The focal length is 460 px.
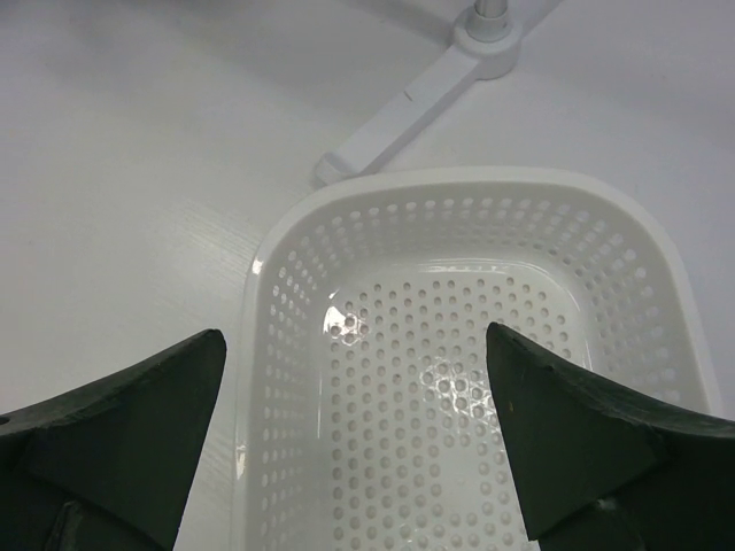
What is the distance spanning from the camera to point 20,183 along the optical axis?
1.231 feet

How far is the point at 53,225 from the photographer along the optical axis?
0.362 m

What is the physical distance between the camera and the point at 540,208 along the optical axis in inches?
10.94

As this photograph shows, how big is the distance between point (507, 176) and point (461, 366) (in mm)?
131

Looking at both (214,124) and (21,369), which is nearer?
(21,369)

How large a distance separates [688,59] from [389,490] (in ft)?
1.380

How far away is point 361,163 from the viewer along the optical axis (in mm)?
345

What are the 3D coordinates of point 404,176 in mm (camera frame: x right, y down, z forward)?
(20, -60, 266)

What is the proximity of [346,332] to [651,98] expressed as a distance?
315 mm

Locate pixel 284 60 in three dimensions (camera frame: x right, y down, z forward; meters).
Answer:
(-0.075, -0.192, 0.397)

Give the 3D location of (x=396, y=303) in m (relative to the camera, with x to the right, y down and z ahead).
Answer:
(0.019, 0.018, 0.326)

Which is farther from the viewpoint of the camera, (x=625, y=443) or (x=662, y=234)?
(x=662, y=234)

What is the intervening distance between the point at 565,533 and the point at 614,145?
1.146 feet

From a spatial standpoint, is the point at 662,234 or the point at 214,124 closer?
the point at 662,234

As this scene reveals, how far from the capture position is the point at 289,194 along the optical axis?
360 millimetres

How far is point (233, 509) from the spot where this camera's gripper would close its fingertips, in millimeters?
130

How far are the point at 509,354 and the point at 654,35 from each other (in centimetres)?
40.8

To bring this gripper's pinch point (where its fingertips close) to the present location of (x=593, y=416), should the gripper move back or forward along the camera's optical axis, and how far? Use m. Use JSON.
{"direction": "back", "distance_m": 0.072}

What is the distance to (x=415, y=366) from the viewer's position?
12.31 inches

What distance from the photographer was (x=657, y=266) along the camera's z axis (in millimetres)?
248

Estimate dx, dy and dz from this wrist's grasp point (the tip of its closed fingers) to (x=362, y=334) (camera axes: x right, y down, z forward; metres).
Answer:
(0.000, 0.020, 0.171)

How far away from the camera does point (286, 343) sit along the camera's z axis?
27.8 cm

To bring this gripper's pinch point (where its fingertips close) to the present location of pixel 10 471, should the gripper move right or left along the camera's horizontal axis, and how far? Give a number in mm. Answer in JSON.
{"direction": "left", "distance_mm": 44}

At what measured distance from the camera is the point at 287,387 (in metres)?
0.275

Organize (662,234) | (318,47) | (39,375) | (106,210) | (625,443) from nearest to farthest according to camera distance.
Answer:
1. (625,443)
2. (662,234)
3. (39,375)
4. (106,210)
5. (318,47)

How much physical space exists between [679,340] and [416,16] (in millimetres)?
339

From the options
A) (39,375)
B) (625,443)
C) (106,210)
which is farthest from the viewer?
(106,210)
